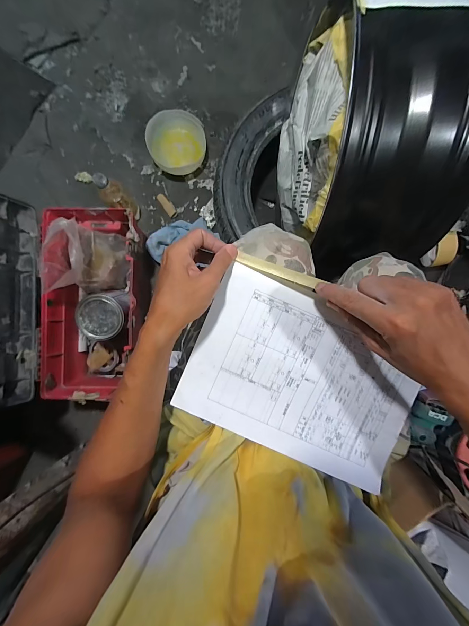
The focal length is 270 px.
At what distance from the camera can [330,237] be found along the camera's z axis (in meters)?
0.419

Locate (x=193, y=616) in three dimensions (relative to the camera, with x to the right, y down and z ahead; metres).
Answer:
(-0.026, 0.194, 0.174)

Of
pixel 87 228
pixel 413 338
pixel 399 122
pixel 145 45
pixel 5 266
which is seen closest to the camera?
pixel 413 338

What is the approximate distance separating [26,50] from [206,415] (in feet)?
3.771

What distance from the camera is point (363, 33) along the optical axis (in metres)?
0.294

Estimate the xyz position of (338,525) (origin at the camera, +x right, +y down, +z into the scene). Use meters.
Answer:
(0.121, 0.245, 0.314)

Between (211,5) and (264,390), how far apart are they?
109.8 cm

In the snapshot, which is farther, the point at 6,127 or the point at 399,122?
the point at 6,127

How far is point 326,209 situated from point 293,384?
0.234 metres

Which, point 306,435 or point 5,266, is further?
point 5,266

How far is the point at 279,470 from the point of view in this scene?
347 millimetres

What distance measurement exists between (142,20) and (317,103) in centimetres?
78.1

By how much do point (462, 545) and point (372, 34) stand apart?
3.137 feet

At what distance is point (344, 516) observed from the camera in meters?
0.318

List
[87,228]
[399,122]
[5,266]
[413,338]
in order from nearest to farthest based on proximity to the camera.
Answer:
[413,338] < [399,122] < [5,266] < [87,228]

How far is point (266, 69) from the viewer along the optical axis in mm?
766

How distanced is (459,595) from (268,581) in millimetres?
774

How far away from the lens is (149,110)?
77.8 centimetres

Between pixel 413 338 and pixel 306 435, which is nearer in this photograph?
pixel 413 338

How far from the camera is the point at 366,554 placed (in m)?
0.284

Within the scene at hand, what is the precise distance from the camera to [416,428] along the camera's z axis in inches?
27.15

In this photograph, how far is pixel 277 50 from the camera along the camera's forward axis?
0.763 metres

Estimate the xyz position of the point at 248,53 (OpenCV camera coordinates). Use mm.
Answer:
(40, -739, 773)
